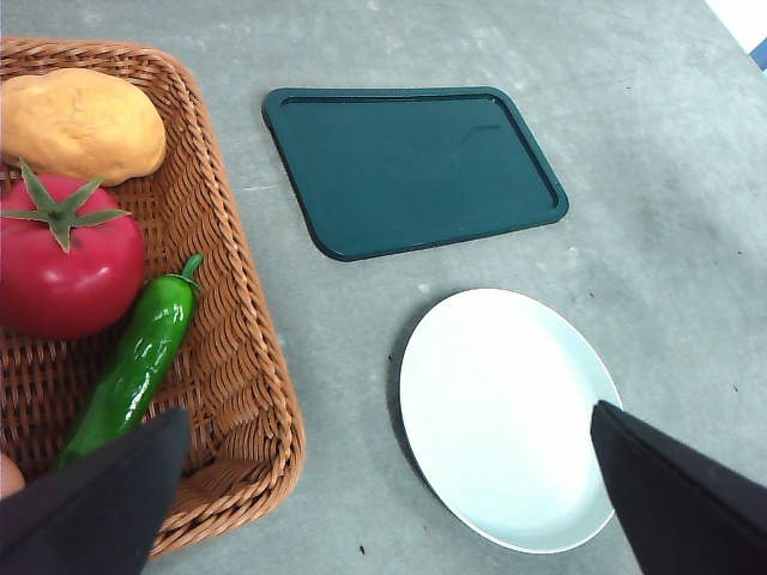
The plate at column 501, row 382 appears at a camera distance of 40.9 cm.
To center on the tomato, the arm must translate left.
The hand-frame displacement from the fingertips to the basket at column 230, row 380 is 9.0 cm left, 8.2 cm down and 15.9 cm forward.
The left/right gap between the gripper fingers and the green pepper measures 13.0 cm left.
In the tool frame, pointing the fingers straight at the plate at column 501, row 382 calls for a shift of 8.1 cm right and 13.9 cm down.
